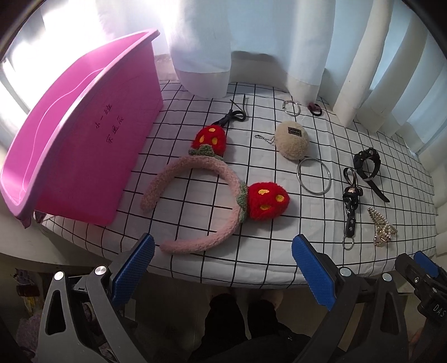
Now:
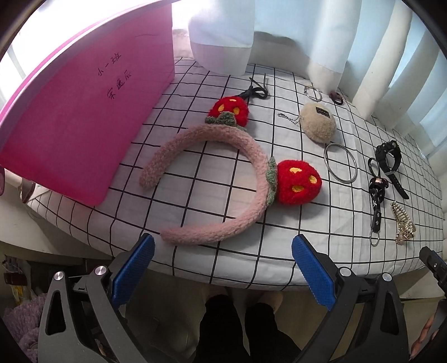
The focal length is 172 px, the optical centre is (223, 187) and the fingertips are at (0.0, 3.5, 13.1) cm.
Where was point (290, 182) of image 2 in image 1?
[258, 202]
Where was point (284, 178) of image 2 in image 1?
[253, 200]
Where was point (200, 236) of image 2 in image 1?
[188, 247]
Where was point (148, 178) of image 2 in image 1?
[147, 203]
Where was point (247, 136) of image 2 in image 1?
[223, 164]
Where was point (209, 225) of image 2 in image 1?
[196, 238]
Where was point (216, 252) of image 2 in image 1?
[203, 259]
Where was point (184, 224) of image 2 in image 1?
[178, 238]
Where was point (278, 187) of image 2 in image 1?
[248, 207]
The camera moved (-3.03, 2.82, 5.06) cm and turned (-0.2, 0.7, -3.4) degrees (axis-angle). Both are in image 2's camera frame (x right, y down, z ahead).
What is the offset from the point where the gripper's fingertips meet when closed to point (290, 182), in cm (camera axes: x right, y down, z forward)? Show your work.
In image 1: (258, 202)
Lens distortion: too large to triangulate
Estimated depth ≈ 17.9 cm
Right of the camera ≈ 7.4 cm
Down from the camera ≈ -0.5 cm
From the fingertips = (right, down, depth) - fingertips = (7.4, -0.5, 17.9) - (0.0, 3.5, 13.1) = (7.4, -4.0, 4.8) cm
Would closing now pinch that exact spot? no
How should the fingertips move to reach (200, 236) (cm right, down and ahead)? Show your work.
In image 1: (188, 247)
Lens distortion: too large to triangulate
Estimated depth ≈ 17.0 cm
Right of the camera ≈ -2.4 cm
Down from the camera ≈ 5.1 cm
From the fingertips = (right, down, depth) - fingertips = (-2.4, 5.1, 17.0) - (0.0, 3.5, 13.1) = (-2.4, 1.6, 3.9) cm
Would closing now pinch that exact spot? no
